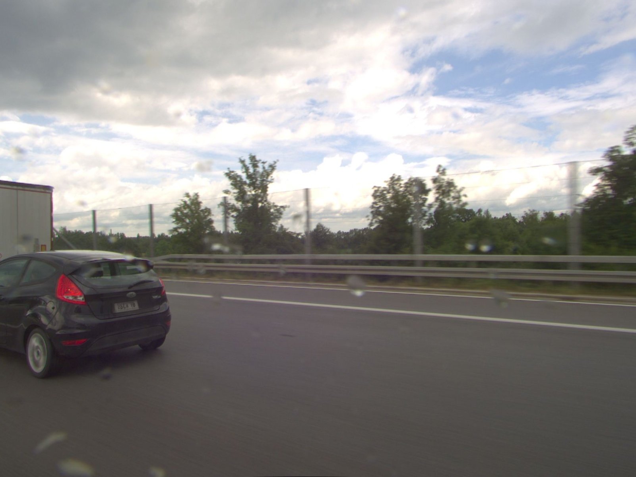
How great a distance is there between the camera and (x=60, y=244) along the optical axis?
15.0 metres

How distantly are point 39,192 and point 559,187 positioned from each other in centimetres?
1843

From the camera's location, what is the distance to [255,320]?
807 centimetres

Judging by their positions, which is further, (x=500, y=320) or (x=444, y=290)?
(x=444, y=290)

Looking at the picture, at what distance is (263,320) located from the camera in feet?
26.6

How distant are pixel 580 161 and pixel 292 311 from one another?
1019 cm

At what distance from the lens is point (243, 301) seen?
1079 centimetres

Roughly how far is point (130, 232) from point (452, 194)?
3628 centimetres

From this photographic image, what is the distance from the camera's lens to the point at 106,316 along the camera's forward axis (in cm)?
365

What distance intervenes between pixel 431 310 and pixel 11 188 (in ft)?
43.8

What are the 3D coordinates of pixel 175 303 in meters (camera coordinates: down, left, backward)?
(0.65, 1.50, -4.02)

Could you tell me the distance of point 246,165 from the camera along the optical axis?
1620 inches

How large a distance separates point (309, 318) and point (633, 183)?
86.4ft

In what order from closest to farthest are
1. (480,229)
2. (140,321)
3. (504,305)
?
(140,321) < (504,305) < (480,229)

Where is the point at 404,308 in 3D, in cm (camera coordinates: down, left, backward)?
(165, -211, -963)

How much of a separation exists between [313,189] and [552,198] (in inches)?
361

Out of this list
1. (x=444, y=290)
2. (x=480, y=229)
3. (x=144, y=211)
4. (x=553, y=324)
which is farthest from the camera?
(x=480, y=229)

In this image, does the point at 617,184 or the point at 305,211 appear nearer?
the point at 305,211

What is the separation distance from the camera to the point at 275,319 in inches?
322

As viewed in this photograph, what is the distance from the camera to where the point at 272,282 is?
644 inches

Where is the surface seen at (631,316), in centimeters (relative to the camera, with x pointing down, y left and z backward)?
(161, -670, -867)

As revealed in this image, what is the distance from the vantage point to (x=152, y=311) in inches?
151

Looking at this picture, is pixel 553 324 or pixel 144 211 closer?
pixel 553 324
